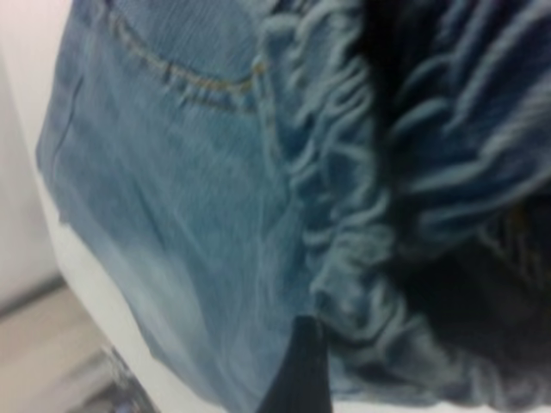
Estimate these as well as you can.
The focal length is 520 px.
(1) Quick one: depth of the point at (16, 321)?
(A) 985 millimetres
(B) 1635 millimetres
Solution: (A) 985 millimetres
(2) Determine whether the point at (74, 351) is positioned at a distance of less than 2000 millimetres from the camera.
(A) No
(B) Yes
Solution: (B) Yes
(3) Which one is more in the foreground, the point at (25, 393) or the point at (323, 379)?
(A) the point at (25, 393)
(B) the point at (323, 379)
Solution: (B) the point at (323, 379)
